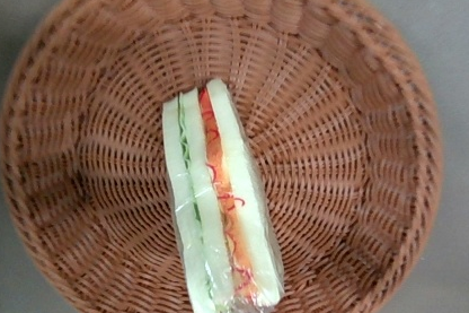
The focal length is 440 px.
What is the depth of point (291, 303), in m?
0.35
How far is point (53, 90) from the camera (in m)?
0.29
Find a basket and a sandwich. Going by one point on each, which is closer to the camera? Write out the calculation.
Basket: pixel (81, 92), depth ≈ 30.8 cm
Sandwich: pixel (217, 214), depth ≈ 25.2 cm
Compare the depths: 25.2 < 30.8
Answer: sandwich
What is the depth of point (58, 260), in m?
0.32
